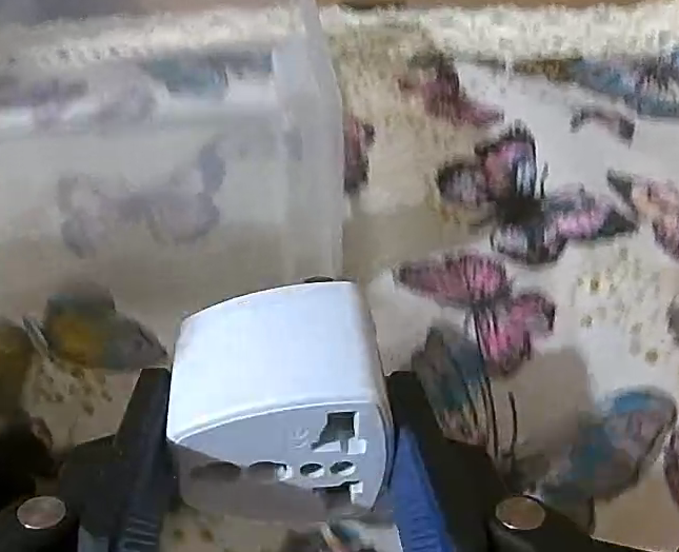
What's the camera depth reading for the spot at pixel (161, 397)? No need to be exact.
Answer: 4 inches
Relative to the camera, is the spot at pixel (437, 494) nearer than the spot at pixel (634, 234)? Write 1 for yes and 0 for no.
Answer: 1
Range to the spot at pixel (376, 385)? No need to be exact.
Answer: 4 inches
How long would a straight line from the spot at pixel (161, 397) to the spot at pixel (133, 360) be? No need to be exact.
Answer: 4 inches
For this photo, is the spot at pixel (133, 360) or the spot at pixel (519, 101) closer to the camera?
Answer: the spot at pixel (133, 360)
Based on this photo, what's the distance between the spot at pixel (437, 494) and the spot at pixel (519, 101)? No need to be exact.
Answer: 10 inches
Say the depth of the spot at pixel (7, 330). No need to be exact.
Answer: 8 inches
